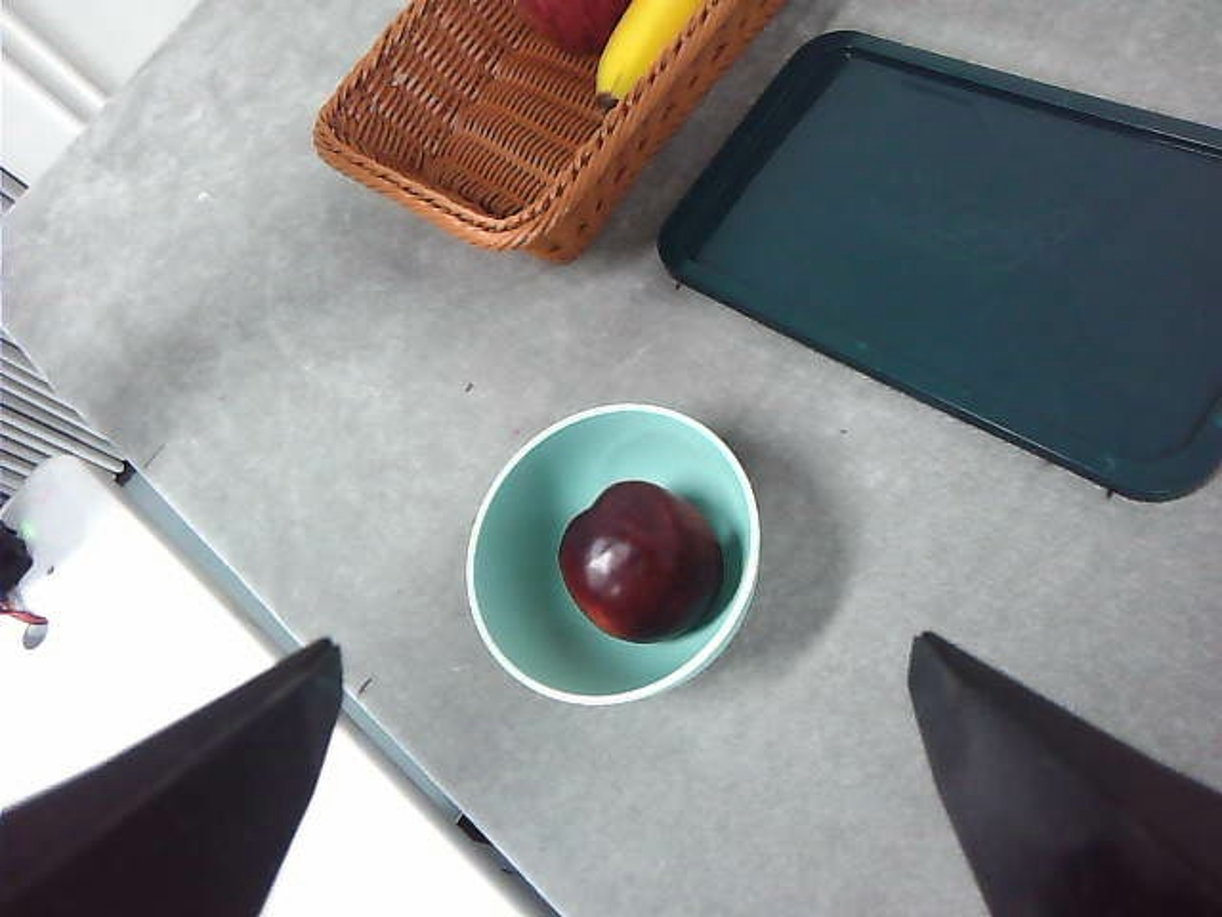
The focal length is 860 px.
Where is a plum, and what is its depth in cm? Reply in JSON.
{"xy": [642, 562], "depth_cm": 32.0}
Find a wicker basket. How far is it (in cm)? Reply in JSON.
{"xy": [478, 153], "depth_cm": 51.5}
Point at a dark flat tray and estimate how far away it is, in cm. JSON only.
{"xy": [976, 230], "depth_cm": 38.7}
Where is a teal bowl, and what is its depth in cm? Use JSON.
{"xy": [510, 598], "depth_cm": 36.7}
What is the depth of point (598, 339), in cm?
44.0
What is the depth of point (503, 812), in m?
0.359
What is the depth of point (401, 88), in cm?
51.0
